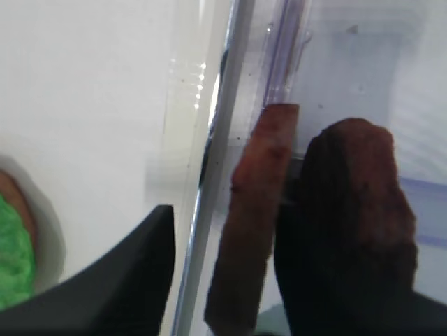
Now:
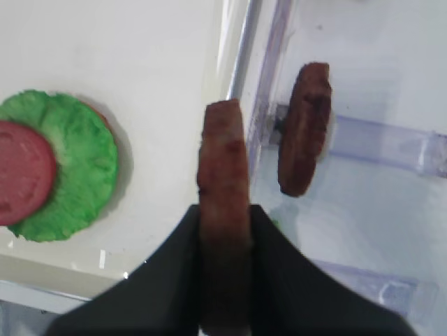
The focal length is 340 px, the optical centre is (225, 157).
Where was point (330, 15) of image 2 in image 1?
[372, 9]
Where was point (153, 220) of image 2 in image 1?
hidden
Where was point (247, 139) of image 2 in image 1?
hidden
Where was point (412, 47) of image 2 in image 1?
out of view
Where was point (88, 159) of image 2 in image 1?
out of view
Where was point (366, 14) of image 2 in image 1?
[430, 8]
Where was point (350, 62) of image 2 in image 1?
[402, 88]
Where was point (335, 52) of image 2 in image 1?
[378, 71]
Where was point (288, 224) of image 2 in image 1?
hidden
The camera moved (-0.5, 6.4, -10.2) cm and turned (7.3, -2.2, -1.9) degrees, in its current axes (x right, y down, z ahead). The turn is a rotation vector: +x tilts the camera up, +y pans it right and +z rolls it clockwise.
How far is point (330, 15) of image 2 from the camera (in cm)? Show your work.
Same point in image 1: (372, 9)
Lens distortion: small
With the camera's turn undone = (372, 9) rotated by (-7.3, 2.2, 1.9) degrees = (385, 61)
Parallax in x = 385 - 330 = 55 px
Pixels from centre = 385 - 225 = 160 px
Depth = (focal length × move right - pixels from centre × move ahead) / parallax = (340 × (-0.5) - 160 × (-10.2)) / 55 = (-170 - (-1632)) / 55 = 1462 / 55 = 26.6 cm
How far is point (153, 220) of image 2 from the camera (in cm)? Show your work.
Same point in image 1: hidden, so can't triangulate
Depth by eye ≈ 29.3 cm
